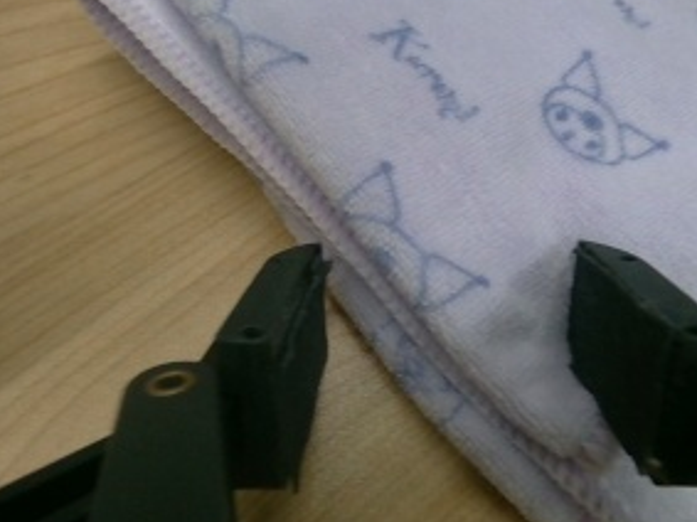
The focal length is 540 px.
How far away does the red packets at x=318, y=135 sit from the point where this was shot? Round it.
I can't tell, because I don't see any red packets.
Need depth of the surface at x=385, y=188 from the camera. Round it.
10cm
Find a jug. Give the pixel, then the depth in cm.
This image doesn't seem to have a jug in it.
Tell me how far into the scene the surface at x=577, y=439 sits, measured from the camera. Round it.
8cm
